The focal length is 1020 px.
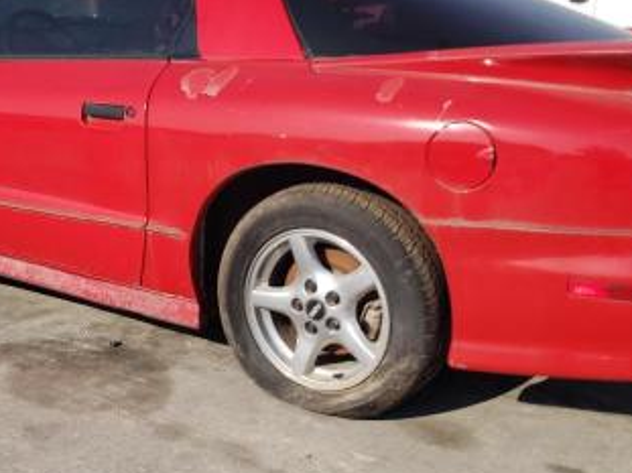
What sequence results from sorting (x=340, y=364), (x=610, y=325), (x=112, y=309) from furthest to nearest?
(x=112, y=309) > (x=340, y=364) > (x=610, y=325)

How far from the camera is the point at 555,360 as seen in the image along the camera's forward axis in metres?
2.60

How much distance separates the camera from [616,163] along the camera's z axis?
2448 millimetres

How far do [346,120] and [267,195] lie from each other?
44 cm

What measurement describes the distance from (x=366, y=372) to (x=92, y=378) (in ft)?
2.90

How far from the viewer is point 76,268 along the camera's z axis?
3281 millimetres

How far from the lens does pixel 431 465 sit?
8.74 feet

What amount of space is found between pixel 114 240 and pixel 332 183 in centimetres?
77

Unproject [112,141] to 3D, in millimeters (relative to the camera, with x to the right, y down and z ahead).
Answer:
(-621, -292, 3078)

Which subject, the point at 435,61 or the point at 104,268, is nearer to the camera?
the point at 435,61

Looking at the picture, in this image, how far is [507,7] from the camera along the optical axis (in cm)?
327

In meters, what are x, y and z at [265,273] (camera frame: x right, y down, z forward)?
(-0.15, 0.10, 2.93)

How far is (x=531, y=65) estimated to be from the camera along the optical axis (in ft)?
8.44

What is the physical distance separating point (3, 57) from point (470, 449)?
79.2 inches

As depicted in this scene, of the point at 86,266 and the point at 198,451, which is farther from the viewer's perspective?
the point at 86,266

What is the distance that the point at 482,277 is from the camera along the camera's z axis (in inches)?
103

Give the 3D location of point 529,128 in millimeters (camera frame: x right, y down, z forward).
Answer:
(511, -260, 2500)

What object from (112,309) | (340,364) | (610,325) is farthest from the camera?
(112,309)

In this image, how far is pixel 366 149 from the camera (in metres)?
2.66

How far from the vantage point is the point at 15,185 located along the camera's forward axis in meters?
3.33

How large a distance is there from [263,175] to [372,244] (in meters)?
0.44

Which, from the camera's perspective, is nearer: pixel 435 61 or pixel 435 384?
pixel 435 61

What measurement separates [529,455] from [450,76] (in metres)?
1.01
